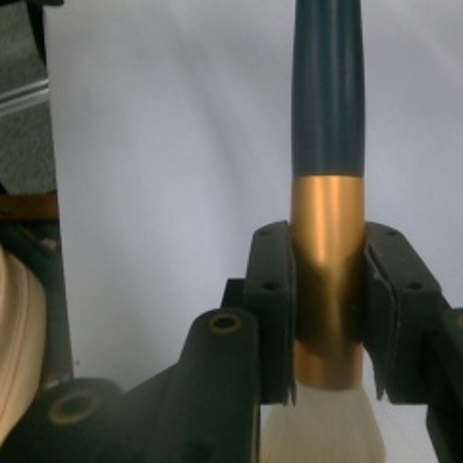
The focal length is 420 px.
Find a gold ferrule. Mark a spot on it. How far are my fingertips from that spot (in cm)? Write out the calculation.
Where the fingertips would meet: pixel (320, 255), depth ≈ 11.2 cm
Gold ferrule: pixel (328, 195), depth ≈ 7.7 cm
Ahead = object depth - fingertip depth = 7.7 - 11.2 = -3.5 cm
Right of the fingertips ≈ -0.1 cm
Down from the fingertips ≈ -1.3 cm
Distance = √(ahead² + right² + down²) = √((-3.5)² + (-0.1)² + (-1.3)²) = 3.7 cm
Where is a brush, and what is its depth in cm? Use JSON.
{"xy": [328, 81], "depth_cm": 7.6}
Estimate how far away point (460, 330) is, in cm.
6.4
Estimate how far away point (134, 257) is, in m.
0.22
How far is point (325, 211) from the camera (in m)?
0.08
